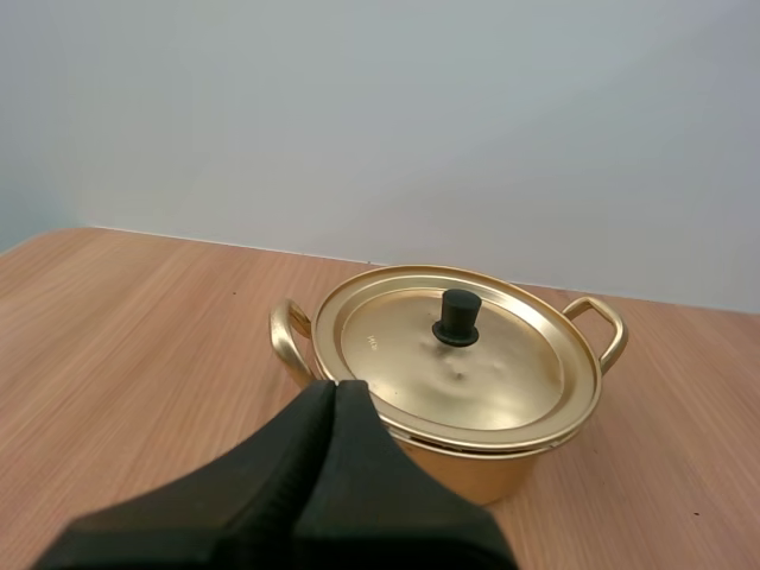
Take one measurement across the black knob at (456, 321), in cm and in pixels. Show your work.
Real span ≈ 3.2 cm
Endpoints: (454, 345), (459, 289)
Span in pixels = sqrt((459 - 454)^2 + (345 - 289)^2) = 56 px
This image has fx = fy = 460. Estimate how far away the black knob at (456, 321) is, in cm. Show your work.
Depth = focal length * real span / span in pixels = 460 * 3.2 / 56 = 26.3 cm
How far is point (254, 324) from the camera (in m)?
0.38
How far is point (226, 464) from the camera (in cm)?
7.3
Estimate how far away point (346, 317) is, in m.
0.28
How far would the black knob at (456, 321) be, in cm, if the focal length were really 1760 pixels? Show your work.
Depth = focal length * real span / span in pixels = 1760 * 3.2 / 56 = 100.6 cm
